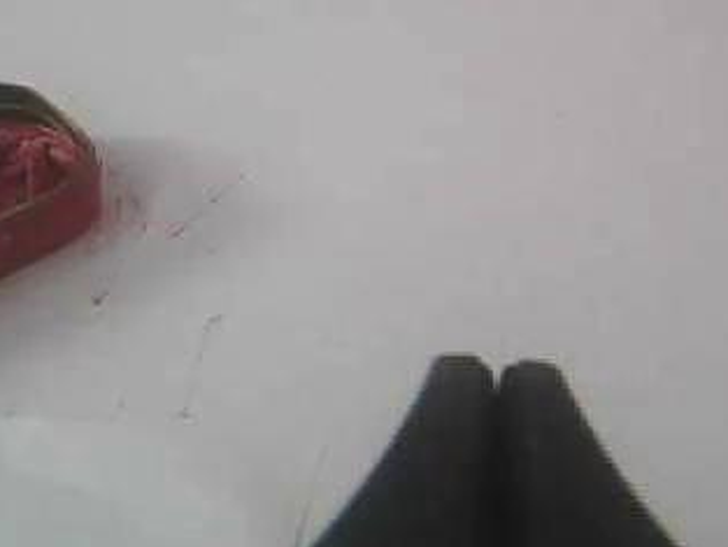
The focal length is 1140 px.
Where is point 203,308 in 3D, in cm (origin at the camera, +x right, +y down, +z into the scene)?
(-4.8, 1.0, 36.3)

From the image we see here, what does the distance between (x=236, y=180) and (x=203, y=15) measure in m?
0.121

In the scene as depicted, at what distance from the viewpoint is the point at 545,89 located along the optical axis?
424 mm

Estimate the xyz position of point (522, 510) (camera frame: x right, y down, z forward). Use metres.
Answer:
(0.013, 0.020, 0.097)

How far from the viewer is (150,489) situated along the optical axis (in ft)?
1.034

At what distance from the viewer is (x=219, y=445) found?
323 mm

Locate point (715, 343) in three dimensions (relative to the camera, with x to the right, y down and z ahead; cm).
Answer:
(9.9, 2.0, 32.1)

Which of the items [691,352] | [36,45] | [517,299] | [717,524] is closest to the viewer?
[717,524]

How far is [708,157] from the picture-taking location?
0.382 metres

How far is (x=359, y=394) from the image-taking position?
1.076 ft

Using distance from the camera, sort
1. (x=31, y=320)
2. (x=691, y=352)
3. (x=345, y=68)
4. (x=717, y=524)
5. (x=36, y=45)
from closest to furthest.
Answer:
(x=717, y=524) → (x=691, y=352) → (x=31, y=320) → (x=345, y=68) → (x=36, y=45)

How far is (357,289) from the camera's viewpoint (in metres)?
0.359

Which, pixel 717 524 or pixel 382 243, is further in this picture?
pixel 382 243

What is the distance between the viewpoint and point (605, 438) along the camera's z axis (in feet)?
0.300

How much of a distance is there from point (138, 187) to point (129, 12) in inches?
5.05

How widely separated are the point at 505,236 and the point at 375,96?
98 millimetres

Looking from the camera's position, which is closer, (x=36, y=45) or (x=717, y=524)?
(x=717, y=524)

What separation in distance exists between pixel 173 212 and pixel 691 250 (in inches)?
6.84

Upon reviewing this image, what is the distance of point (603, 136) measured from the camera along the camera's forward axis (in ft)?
1.306

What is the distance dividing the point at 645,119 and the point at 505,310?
0.349 feet

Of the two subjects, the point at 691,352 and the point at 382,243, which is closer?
the point at 691,352

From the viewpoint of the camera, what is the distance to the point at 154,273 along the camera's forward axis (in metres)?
0.378
